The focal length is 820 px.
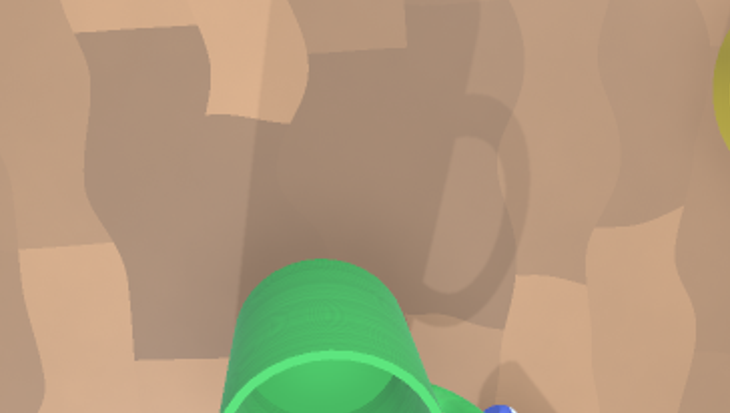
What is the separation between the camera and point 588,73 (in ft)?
1.12

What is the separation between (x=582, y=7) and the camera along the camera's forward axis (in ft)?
1.10

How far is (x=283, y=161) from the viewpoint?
0.34 meters

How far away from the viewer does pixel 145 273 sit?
1.121ft

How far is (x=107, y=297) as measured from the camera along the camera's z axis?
34.2 centimetres
